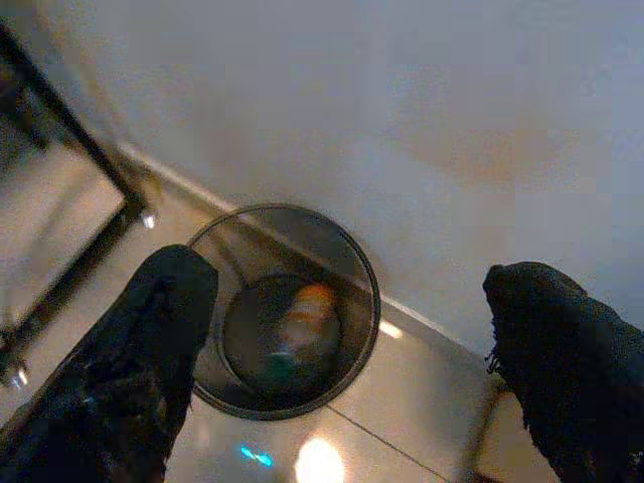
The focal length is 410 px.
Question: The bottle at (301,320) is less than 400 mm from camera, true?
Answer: no

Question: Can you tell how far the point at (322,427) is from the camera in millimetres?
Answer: Approximately 642 mm.

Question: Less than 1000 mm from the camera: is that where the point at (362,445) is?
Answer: yes

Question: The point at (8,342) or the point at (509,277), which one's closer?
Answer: The point at (509,277).

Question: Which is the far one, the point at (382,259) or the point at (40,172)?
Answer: The point at (40,172) is further.

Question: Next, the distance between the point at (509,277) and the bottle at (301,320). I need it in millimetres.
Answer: roughly 564 mm

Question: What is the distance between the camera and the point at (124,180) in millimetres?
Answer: Depth: 726 mm.

